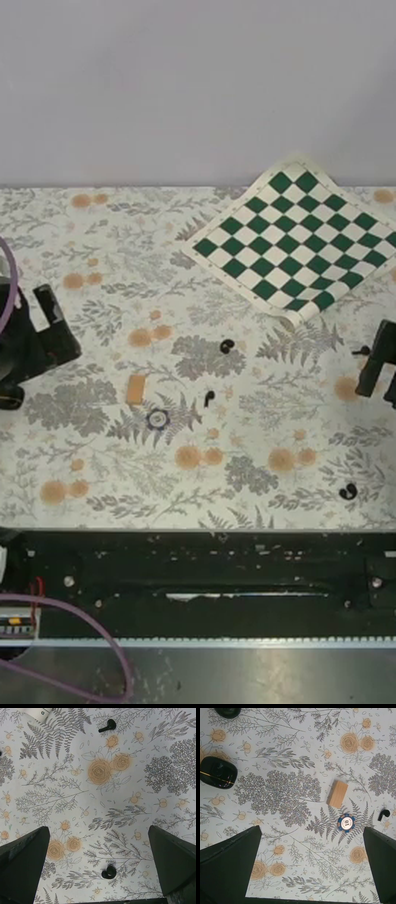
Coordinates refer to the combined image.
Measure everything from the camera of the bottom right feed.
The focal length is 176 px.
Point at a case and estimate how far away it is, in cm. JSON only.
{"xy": [218, 771], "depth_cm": 26.5}
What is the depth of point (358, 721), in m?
0.35
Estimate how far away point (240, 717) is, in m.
0.28
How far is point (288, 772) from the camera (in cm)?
31.9
